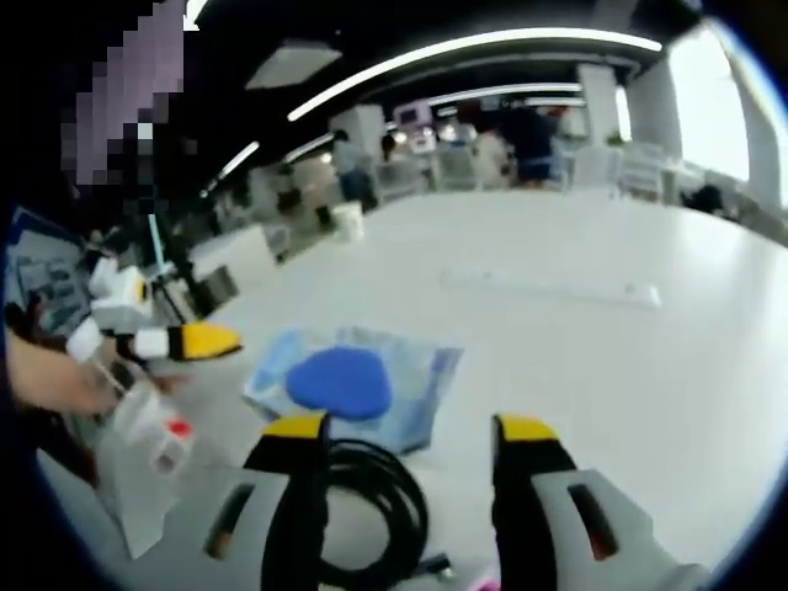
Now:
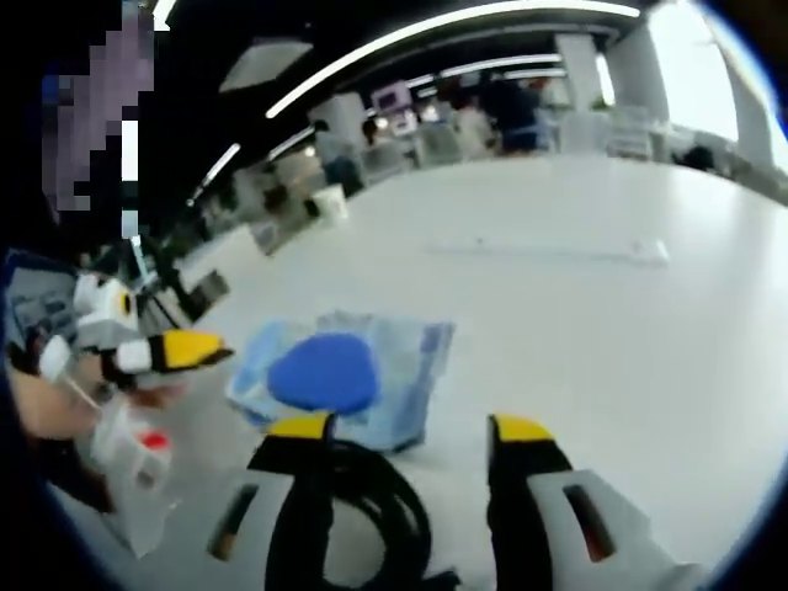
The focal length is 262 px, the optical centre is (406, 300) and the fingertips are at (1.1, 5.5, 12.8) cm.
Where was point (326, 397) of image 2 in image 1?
[341, 403]
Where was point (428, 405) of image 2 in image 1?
[435, 415]
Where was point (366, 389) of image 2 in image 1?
[379, 400]
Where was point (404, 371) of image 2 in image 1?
[414, 385]
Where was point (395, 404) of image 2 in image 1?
[405, 413]
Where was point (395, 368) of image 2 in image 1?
[406, 382]
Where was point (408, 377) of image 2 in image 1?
[418, 391]
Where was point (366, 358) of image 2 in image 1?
[380, 373]
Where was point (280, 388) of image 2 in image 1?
[297, 391]
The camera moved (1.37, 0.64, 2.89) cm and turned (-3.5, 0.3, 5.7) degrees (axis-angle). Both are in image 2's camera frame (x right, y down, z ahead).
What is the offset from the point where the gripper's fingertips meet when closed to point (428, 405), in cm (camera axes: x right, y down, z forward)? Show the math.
Same point in image 1: (435, 415)
Lens distortion: too large to triangulate
Depth by eye ≈ 13.3 cm
Right of the camera ≈ 1.2 cm
Down from the camera ≈ 5.7 cm
Offset = (right, down, depth) − fingertips = (1.2, 5.7, 13.3) − (1.1, 5.5, 12.8) = (0.1, 0.2, 0.5) cm
Would the fingertips close on that exact spot? maybe
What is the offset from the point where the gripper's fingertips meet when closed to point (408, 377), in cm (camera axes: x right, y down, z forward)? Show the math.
Same point in image 1: (418, 391)
Lens distortion: too large to triangulate
Depth by eye ≈ 17.2 cm
Right of the camera = (x − centre x) × depth / focal length = (408 − 406) × 17.2 / 262 = 0.1 cm
Down from the camera = (y − centre y) × depth / focal length = (377 − 300) × 17.2 / 262 = 5.1 cm
Offset = (right, down, depth) − fingertips = (0.1, 5.1, 17.2) − (1.1, 5.5, 12.8) = (-1.0, -0.4, 4.4) cm
Would the fingertips close on that exact spot? no
